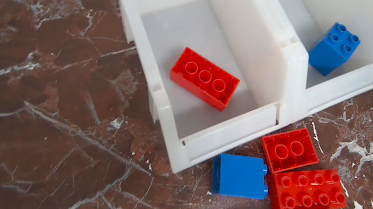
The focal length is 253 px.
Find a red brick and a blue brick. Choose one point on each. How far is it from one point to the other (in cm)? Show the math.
Red brick: at (205, 78), depth ≈ 25.9 cm
Blue brick: at (333, 47), depth ≈ 26.3 cm
Gap across the image ≈ 13.7 cm
Depth gap = 26.3 - 25.9 = 0.4 cm
Distance = √(gap across the image² + depth gap²) = √(13.7² + 0.4²) = 13.7 cm
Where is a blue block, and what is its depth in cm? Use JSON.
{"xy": [239, 180], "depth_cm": 21.5}
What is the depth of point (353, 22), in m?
0.273
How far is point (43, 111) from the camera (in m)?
0.248
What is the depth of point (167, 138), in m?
0.194
